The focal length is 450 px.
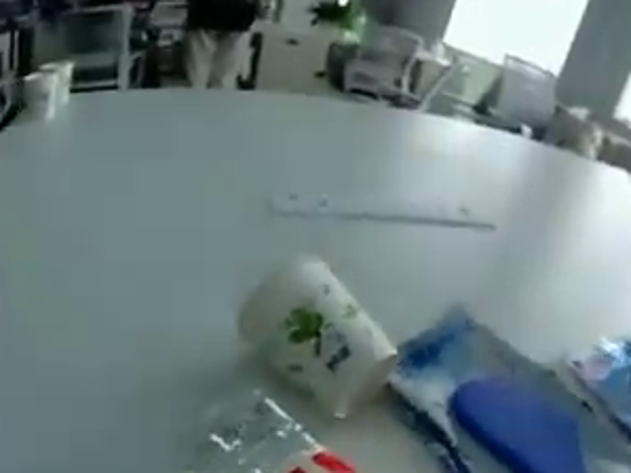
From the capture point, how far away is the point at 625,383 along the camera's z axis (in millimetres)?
274

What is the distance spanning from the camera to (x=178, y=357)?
0.916 ft

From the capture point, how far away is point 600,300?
45.3cm

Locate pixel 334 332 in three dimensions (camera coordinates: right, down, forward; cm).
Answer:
(1.0, 5.3, 24.2)

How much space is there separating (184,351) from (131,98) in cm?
72.5

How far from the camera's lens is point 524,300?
1.351 feet

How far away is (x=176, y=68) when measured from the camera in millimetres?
2718

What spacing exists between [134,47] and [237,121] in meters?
2.33

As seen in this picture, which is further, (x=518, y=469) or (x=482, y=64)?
(x=482, y=64)

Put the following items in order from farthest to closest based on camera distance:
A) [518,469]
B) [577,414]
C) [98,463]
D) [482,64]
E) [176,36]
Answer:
[482,64], [176,36], [577,414], [518,469], [98,463]

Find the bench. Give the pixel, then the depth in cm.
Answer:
(47, 288), 31.9 cm

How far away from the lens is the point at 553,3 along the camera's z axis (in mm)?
2894

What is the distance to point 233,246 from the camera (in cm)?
40.6

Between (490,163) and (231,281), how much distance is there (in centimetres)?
65.1

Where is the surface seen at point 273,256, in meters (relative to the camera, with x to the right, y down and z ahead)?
(-0.038, 0.017, 0.401)

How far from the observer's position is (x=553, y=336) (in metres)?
0.37

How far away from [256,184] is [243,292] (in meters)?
0.21

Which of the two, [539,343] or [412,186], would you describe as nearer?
[539,343]
